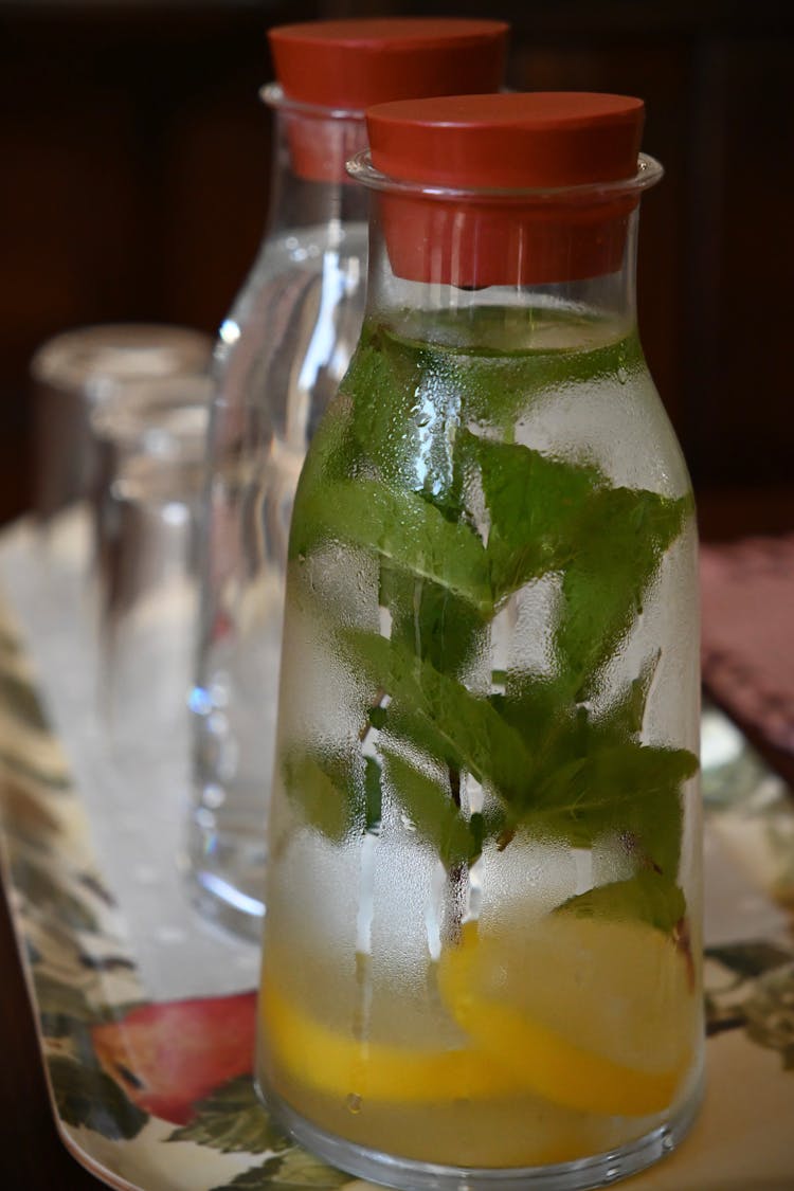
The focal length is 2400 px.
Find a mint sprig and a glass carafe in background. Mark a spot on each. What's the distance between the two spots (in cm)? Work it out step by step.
Mint sprig: pixel (456, 603), depth ≈ 55.8 cm
Glass carafe in background: pixel (288, 405), depth ≈ 73.8 cm
Difference in the image plane ≈ 7.7 cm
Depth difference = 73.8 - 55.8 = 18.0 cm
Distance = √(difference in the image plane² + depth difference²) = √(7.7² + 18.0²) = 19.6 cm
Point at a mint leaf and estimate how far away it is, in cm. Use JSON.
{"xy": [612, 574], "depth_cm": 56.4}
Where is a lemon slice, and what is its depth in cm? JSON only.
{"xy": [374, 1061], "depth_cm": 58.5}
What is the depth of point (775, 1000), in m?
0.688
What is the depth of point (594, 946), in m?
0.577
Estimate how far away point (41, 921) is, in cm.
73.1
